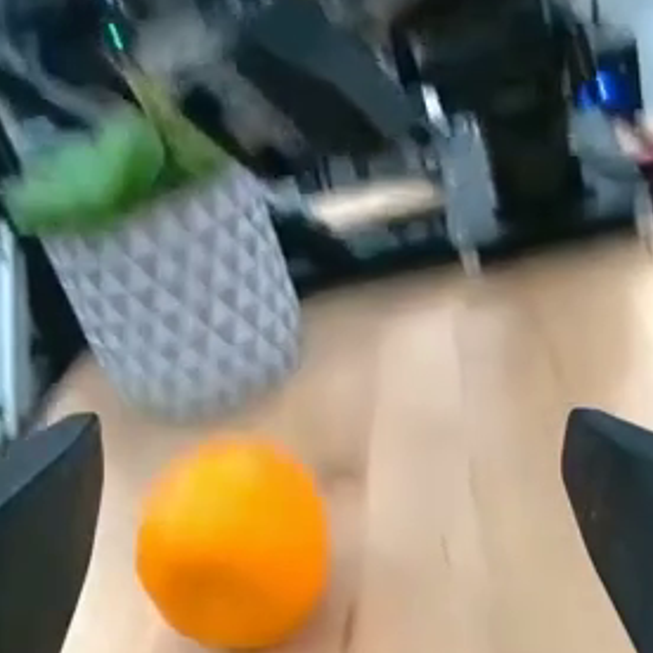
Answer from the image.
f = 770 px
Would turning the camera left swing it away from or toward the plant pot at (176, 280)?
toward

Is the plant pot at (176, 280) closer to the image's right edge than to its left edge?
no

